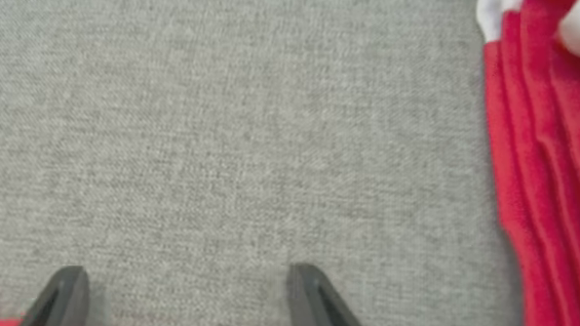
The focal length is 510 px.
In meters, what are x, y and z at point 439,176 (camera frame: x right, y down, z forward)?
(0.031, 0.003, 0.118)

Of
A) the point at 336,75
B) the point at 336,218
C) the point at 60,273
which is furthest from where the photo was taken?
the point at 336,75

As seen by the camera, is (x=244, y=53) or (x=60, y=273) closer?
(x=60, y=273)

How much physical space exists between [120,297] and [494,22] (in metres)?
0.111

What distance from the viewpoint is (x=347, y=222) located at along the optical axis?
0.110m

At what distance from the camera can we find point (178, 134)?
12.0 cm

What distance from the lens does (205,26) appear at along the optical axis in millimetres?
141

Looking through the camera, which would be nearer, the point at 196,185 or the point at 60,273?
the point at 60,273

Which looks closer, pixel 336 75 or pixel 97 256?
pixel 97 256

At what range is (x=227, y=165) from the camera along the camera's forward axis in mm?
116

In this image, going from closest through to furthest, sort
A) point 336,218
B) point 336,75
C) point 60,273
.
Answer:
point 60,273
point 336,218
point 336,75

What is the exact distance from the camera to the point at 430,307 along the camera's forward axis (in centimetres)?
10.2

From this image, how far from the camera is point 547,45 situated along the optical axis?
13.3 centimetres

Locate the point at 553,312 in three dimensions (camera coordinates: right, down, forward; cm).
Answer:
(4.5, 2.6, 9.7)

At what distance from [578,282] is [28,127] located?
0.119 meters

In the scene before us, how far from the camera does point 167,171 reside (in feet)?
0.374

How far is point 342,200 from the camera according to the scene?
0.113 metres

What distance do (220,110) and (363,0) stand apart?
0.052m

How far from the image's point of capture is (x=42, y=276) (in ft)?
0.319

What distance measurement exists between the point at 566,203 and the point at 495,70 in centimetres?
3.9

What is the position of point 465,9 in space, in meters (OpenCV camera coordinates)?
(0.043, -0.038, 0.149)

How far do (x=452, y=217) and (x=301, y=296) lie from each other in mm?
39

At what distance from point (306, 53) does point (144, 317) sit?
0.078m
